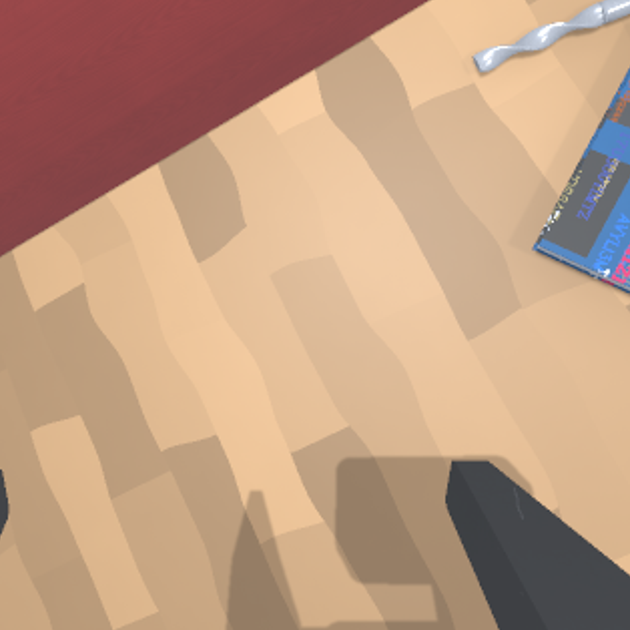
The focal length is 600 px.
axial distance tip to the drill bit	276mm
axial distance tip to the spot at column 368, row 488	193mm
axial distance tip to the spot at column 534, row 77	279mm
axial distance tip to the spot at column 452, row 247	246mm
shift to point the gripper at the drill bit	211mm to the right and 77mm up
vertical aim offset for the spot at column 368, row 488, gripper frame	181mm down
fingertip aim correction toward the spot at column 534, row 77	180mm to the right and 43mm up
